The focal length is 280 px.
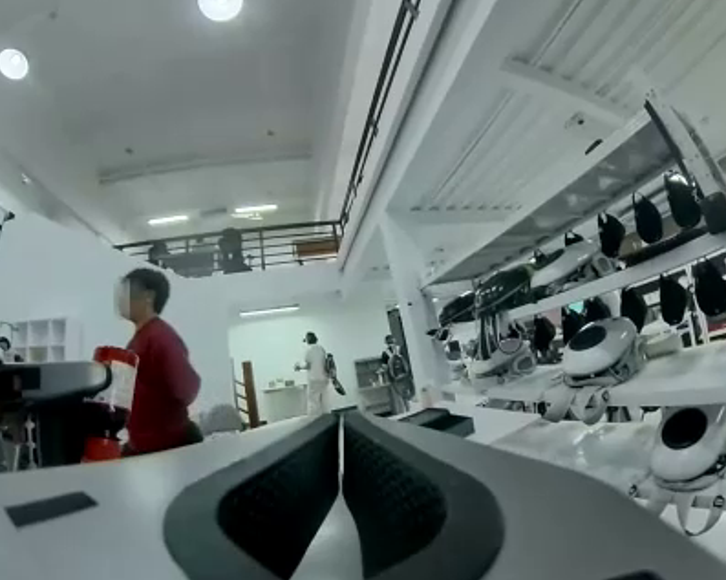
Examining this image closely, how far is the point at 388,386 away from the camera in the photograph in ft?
17.768

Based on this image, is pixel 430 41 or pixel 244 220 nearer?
pixel 430 41

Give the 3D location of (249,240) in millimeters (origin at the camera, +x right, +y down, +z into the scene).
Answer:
(-2171, -949, 5017)

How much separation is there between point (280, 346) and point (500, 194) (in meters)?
4.615

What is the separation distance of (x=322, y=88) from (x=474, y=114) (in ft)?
11.324

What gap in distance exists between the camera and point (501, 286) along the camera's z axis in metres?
1.424

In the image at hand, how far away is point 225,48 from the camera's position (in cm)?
313.1

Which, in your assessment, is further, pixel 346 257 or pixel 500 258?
pixel 346 257

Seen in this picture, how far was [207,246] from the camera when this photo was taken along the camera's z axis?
15.883 ft

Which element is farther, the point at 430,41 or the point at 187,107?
the point at 187,107

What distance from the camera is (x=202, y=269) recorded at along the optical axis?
4657 mm

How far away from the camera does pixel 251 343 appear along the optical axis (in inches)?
205.49

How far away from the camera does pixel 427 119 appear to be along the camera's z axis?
1.573 metres

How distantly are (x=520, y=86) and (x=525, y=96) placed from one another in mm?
430

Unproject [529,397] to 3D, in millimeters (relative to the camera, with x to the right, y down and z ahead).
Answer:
(822, 531, 1218)

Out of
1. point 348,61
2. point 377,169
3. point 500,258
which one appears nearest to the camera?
point 500,258

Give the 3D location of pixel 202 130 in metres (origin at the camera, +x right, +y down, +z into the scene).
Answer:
(-3.182, -3.188, 4.558)

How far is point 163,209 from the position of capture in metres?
6.406

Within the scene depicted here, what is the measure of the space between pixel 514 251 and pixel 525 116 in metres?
1.141

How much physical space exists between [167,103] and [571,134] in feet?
19.617

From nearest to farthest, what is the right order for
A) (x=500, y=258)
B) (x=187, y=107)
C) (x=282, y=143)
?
(x=500, y=258)
(x=187, y=107)
(x=282, y=143)

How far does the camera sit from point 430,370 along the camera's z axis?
2.155m

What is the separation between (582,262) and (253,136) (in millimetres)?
6020
